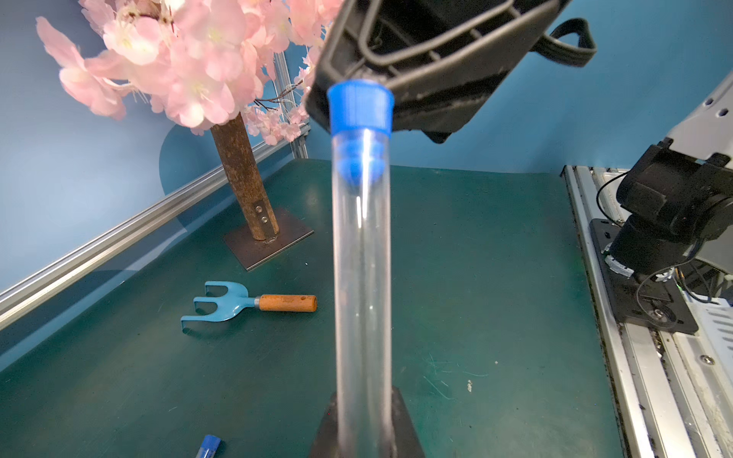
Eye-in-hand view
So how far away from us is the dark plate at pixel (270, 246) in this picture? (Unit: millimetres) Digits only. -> 451
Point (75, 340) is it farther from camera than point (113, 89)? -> yep
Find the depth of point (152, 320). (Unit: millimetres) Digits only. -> 371
